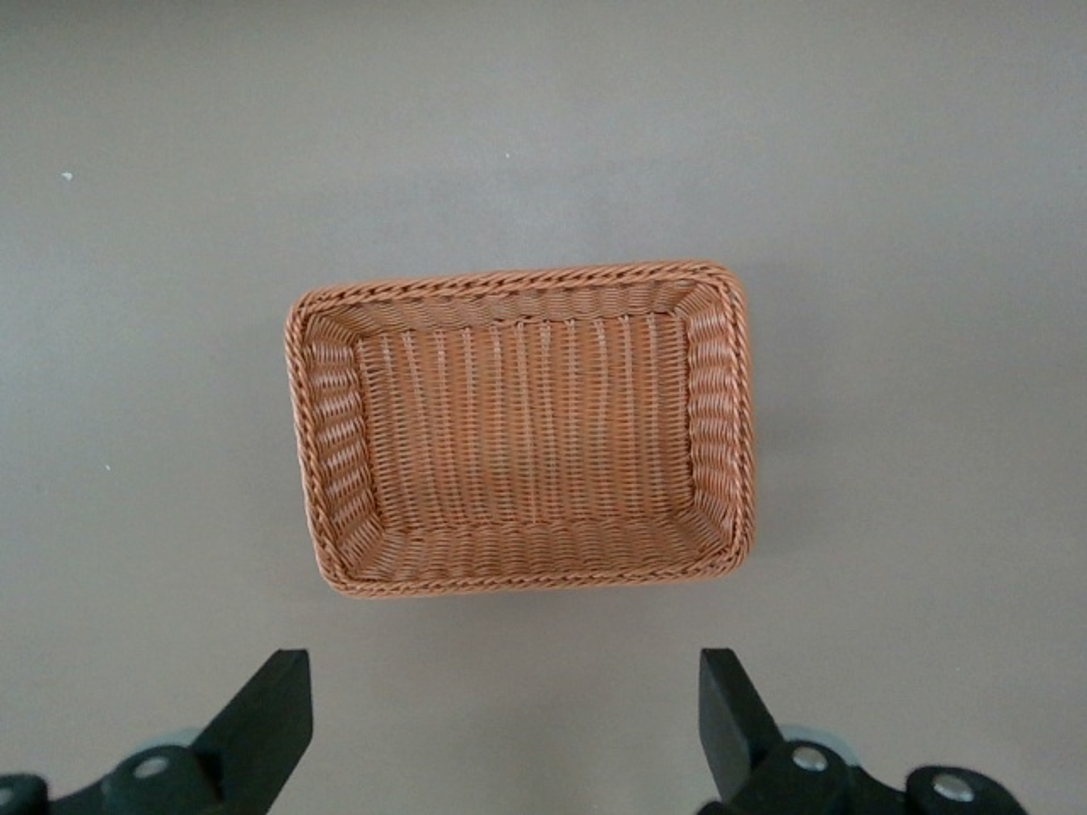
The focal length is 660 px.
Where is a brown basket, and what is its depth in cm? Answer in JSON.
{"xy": [512, 428], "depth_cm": 55.4}
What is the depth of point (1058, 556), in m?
0.561
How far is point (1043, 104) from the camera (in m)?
0.513
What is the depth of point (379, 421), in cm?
55.6
